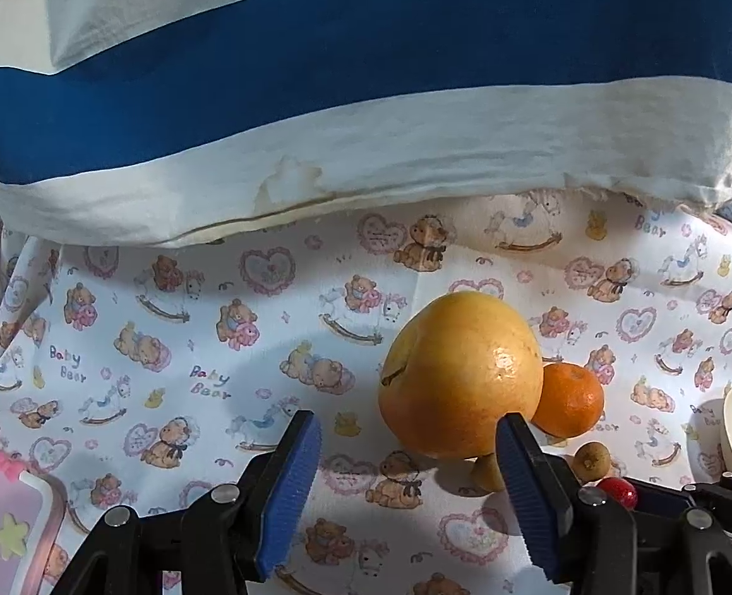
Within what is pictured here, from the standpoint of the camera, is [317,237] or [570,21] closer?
[570,21]

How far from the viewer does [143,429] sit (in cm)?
20.6

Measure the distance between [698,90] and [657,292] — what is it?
18.5 cm

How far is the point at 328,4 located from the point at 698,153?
0.490ft

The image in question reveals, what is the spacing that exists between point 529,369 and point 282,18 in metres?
0.189

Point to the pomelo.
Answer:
[459, 374]

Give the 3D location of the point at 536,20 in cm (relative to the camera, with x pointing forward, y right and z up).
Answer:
(11.2, 6.2, 11.0)

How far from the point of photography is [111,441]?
0.197 meters

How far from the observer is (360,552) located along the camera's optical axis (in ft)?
0.497

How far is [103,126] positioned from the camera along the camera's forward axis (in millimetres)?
133

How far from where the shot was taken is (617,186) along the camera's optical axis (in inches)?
4.64

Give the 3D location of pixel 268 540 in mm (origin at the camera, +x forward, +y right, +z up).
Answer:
(67, -21, -49)

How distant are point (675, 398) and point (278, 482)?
0.326m

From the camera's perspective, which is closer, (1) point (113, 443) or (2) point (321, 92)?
(2) point (321, 92)

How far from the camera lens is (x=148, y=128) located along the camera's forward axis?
14.0cm

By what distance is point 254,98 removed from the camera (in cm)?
13.9

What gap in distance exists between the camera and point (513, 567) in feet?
0.469
